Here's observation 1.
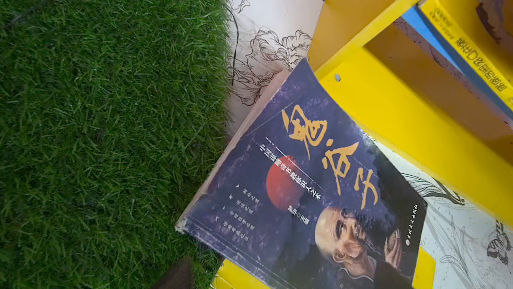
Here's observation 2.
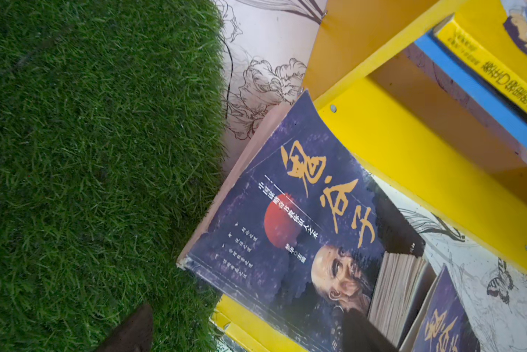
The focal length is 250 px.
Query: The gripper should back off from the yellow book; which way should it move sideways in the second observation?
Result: left
